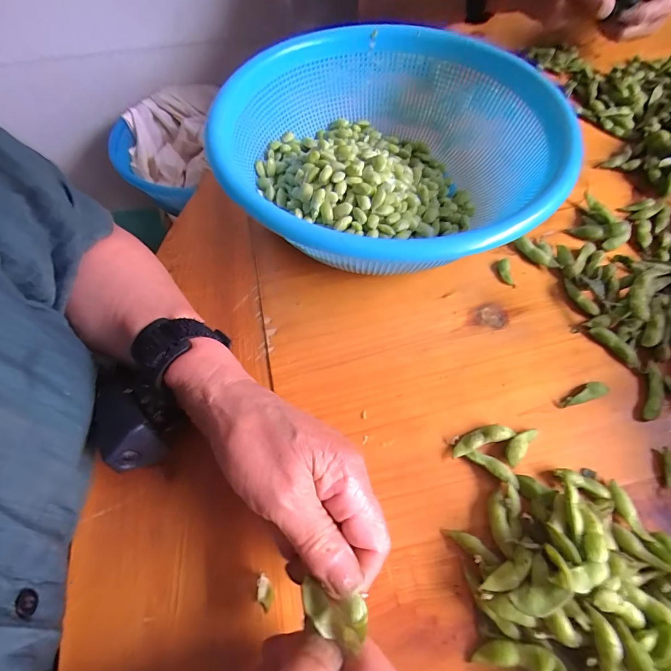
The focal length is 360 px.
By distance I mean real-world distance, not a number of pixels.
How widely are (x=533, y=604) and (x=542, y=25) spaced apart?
25.36 inches

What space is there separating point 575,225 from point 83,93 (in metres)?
1.225

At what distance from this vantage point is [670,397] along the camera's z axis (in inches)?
10.52

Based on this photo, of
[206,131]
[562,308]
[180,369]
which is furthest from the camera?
[562,308]

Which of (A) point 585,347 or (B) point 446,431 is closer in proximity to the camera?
(B) point 446,431

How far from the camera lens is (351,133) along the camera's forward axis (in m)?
0.380

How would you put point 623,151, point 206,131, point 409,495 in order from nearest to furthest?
point 409,495, point 206,131, point 623,151

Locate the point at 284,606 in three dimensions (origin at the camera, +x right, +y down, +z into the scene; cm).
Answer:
(-3.0, 16.1, 21.2)

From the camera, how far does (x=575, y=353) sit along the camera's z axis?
0.948ft

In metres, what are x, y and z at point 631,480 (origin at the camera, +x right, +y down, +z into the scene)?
(0.202, 0.099, 0.243)

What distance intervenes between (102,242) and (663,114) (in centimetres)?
60.9

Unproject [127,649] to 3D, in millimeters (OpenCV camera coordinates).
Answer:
(-118, 179, 203)

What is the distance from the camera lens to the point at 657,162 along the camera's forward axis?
0.379 m

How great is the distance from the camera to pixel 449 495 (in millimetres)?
237

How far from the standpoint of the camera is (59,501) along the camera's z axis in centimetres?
20.4

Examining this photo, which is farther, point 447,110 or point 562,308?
point 447,110

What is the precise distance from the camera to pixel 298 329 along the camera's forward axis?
11.62 inches

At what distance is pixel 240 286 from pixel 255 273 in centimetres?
1.8

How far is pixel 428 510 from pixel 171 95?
3.337 ft

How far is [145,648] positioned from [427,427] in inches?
8.47

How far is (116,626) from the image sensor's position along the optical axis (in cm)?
20.8

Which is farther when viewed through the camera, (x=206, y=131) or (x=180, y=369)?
(x=206, y=131)

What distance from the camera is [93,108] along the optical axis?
3.228 feet
